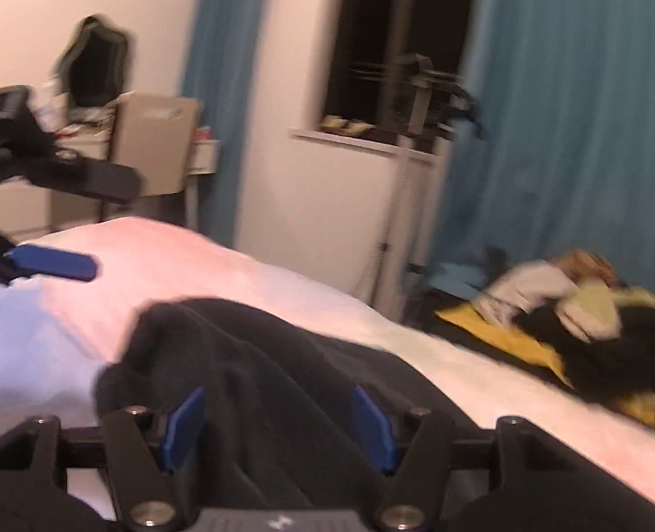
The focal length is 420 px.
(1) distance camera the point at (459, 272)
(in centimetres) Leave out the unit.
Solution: 136
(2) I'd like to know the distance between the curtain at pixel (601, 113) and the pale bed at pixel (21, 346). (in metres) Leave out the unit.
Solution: 1.57
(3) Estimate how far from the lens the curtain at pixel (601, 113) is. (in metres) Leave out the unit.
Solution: 1.12
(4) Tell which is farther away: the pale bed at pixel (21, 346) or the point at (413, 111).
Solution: point at (413, 111)
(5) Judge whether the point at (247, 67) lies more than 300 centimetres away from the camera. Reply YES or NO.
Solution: NO
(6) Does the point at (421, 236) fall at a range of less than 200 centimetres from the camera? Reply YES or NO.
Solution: YES
